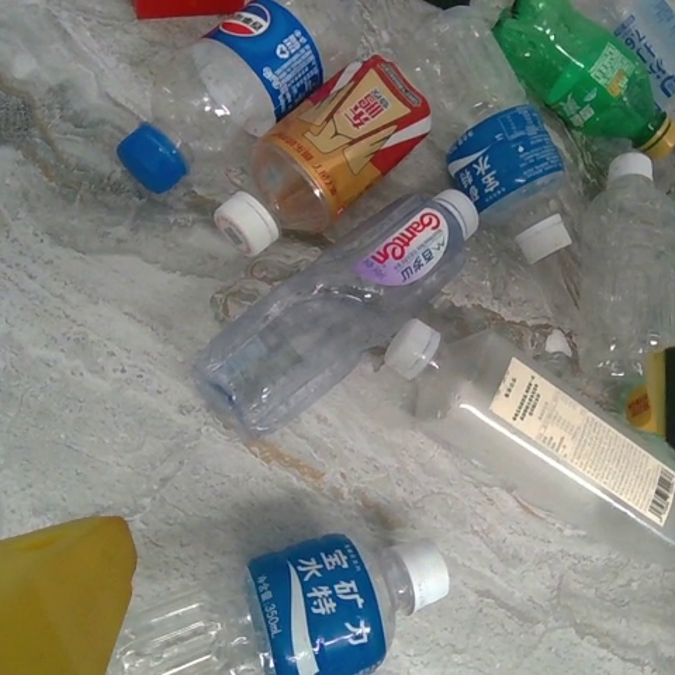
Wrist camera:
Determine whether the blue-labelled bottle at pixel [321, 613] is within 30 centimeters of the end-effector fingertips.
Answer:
yep
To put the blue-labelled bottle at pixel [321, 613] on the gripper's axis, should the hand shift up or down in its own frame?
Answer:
down
